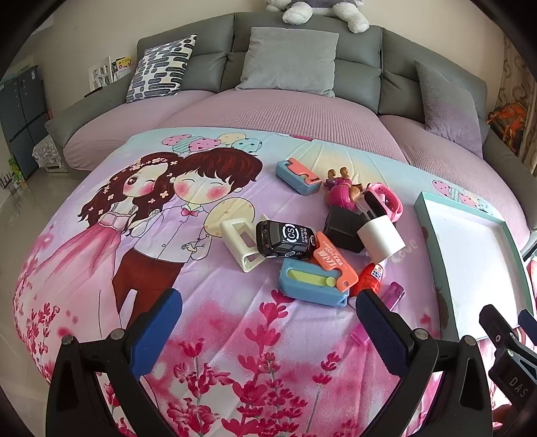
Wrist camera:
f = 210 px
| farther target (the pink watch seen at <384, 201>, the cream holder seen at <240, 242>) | The pink watch |
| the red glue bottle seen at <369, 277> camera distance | 0.188 metres |
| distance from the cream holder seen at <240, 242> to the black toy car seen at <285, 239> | 0.045 metres |
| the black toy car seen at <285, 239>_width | 0.034 metres |
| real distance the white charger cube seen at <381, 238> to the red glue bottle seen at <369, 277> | 0.041 metres |
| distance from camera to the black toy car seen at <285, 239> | 0.179 metres |
